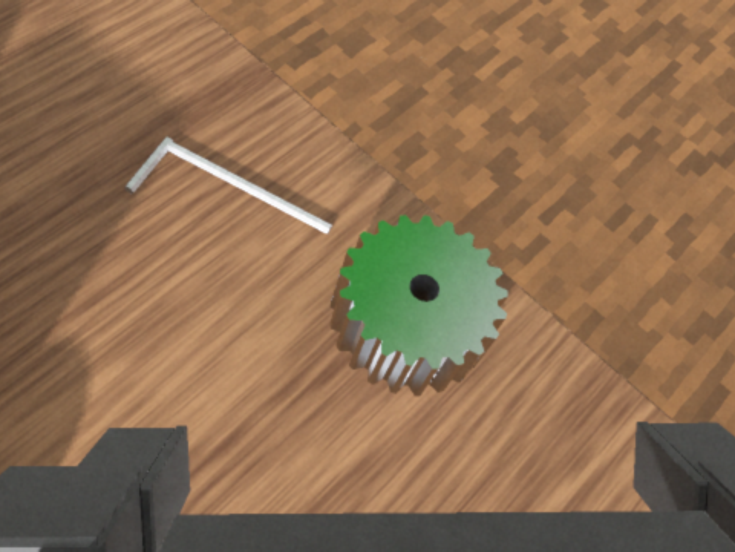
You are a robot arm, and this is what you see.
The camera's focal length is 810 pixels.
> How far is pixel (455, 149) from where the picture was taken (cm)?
Approximately 110.5 cm.
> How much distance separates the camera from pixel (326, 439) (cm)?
Looks like 23.6 cm.
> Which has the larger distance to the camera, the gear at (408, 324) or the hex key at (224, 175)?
The hex key is further away.
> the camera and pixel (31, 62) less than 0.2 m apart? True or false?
False.
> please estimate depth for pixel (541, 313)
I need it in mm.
Somewhere near 268 mm.
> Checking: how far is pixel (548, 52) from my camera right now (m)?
It's 1.222 m away.
